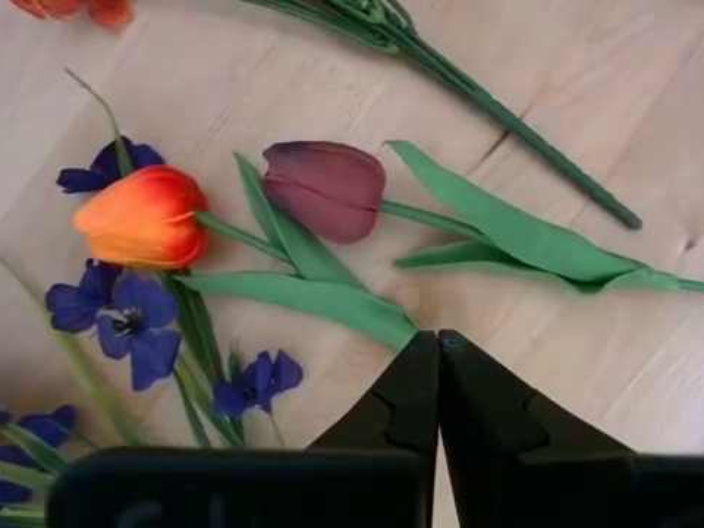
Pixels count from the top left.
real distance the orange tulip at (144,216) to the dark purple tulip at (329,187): 62 mm.
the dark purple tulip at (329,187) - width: 40 mm.
